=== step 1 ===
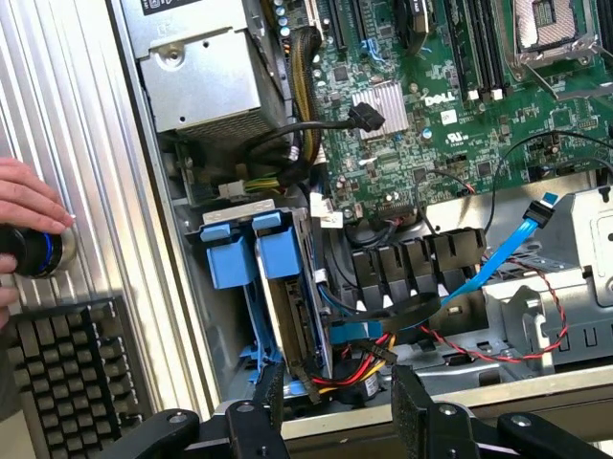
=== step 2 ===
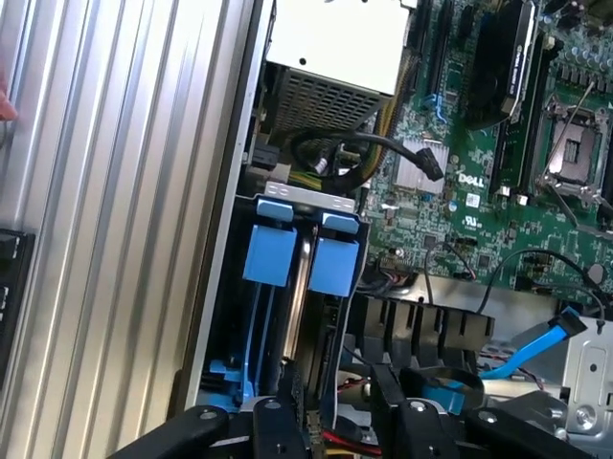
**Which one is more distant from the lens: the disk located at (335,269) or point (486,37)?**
I'd go with point (486,37).

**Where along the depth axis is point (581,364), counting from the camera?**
About 0.28m.

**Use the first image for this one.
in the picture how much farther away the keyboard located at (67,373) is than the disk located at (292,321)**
Just about 0.14m.

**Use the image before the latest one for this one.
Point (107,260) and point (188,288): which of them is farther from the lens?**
I'd go with point (107,260).

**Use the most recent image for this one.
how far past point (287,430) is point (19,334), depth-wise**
0.21m farther.

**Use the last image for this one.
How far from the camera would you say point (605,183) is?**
0.38m from the camera.

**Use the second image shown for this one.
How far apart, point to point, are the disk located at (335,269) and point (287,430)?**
approx 0.10m

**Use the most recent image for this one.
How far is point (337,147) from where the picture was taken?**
Depth: 0.32m.

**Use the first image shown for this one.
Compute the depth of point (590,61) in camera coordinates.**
The depth is 0.33m.

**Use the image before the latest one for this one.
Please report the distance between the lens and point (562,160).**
It's 0.34m away.

